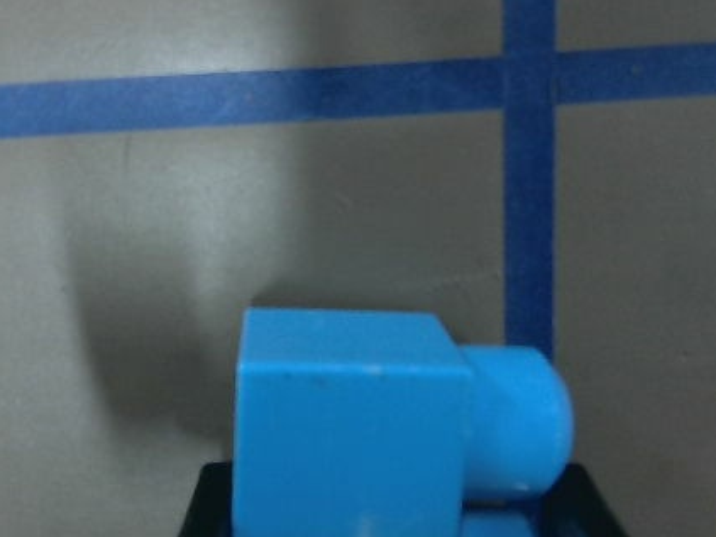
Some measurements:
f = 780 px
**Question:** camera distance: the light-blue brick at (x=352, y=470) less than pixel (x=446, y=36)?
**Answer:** yes

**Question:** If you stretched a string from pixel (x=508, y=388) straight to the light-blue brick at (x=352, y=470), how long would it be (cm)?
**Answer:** about 2.9 cm

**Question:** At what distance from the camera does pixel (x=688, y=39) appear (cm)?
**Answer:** about 14.7 cm

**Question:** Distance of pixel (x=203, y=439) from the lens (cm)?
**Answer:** about 16.2 cm

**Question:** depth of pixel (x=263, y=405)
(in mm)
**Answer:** about 119 mm

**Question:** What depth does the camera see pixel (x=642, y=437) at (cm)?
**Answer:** about 16.9 cm

